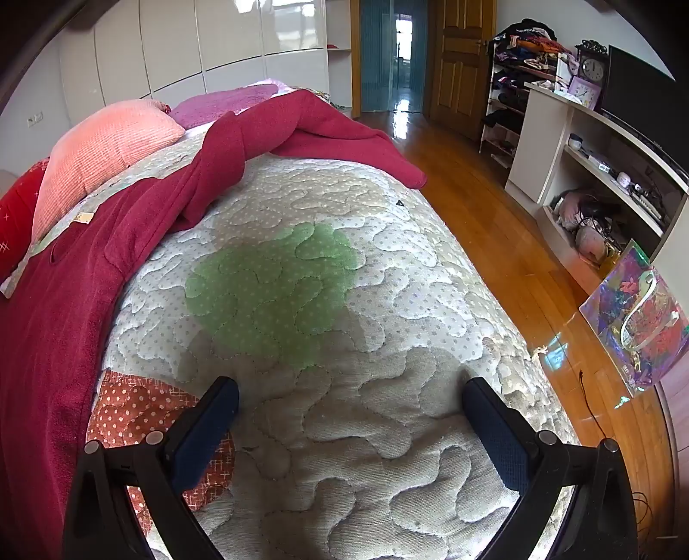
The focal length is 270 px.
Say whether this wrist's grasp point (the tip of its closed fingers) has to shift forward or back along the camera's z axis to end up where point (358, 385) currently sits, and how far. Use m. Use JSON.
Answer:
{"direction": "back", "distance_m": 0.023}

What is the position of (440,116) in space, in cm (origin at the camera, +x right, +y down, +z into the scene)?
(87.2, -172.3, 197.9)

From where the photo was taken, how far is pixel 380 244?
16.0 centimetres

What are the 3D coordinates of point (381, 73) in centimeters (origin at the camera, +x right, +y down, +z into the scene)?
(32.1, -217.8, 186.4)

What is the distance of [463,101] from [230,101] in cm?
201.5

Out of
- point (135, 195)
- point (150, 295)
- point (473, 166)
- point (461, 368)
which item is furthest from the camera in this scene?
point (473, 166)

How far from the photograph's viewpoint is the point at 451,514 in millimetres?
74

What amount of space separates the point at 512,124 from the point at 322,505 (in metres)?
1.941

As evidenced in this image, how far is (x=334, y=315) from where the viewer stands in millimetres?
127

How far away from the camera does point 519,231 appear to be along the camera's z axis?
1.007 metres

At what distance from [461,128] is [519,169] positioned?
116.3cm

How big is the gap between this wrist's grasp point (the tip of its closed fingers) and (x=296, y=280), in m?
0.056

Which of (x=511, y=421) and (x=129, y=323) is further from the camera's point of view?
(x=129, y=323)

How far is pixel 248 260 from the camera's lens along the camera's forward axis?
149 millimetres

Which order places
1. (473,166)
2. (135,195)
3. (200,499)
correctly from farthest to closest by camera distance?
(473,166)
(135,195)
(200,499)

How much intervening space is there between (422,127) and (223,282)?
2.399 m

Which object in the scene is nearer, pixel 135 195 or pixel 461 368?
pixel 461 368

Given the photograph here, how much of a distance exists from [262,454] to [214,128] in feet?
0.647

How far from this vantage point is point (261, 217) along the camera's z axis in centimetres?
17.5

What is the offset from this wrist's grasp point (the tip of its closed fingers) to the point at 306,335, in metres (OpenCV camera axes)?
(-0.020, -0.020, -0.009)

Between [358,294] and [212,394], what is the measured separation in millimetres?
84

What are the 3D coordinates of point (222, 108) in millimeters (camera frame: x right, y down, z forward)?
(-301, -459, 468)

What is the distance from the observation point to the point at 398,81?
1948 mm

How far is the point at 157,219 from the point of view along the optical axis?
142mm

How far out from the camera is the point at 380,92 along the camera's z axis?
2.040 metres

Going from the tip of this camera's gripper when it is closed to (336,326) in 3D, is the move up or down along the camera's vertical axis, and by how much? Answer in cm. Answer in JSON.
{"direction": "up", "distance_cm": 2.4}

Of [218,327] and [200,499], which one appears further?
[218,327]
